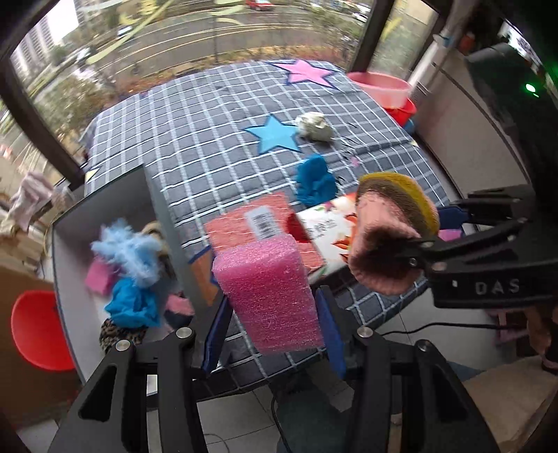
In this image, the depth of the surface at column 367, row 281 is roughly 14 cm.
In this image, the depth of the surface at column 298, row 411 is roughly 31 cm.
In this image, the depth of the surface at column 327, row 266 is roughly 26 cm.
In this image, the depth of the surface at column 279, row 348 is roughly 12 cm.
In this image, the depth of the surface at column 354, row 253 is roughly 13 cm.
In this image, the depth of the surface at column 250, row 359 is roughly 26 cm.
